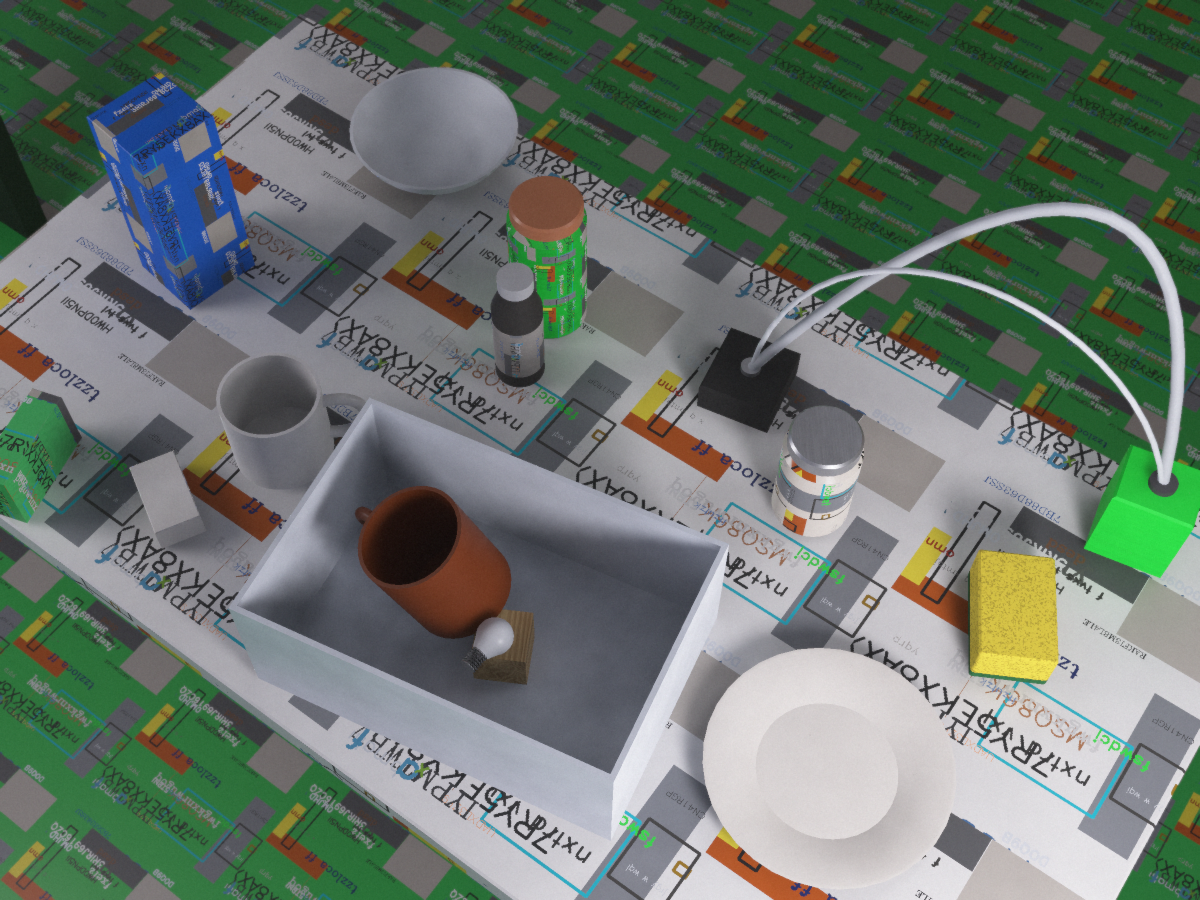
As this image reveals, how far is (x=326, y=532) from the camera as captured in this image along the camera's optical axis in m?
1.20

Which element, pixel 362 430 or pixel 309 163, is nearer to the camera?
pixel 362 430

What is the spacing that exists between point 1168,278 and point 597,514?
1.458ft

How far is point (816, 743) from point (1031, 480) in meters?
0.31

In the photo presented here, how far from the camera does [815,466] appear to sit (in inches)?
46.11

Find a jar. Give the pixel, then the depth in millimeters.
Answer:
(551,248), 1256 millimeters

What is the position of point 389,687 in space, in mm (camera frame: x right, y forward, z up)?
(-146, 1069, -165)

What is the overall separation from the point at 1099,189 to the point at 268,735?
5.417 ft

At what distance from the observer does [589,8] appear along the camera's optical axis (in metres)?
2.88

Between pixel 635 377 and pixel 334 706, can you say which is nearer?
pixel 334 706

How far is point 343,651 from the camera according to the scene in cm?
119.8

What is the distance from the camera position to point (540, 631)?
3.966 feet

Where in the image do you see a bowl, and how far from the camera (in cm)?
(433,130), 149.5 cm

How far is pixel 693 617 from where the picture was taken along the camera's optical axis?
1087 millimetres

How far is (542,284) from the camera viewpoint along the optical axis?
129.4 cm

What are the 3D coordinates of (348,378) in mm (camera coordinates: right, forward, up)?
(-219, 1341, 62)

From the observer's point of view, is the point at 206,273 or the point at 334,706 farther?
the point at 206,273

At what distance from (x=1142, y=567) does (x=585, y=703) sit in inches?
18.25

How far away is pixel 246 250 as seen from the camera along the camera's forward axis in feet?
4.54
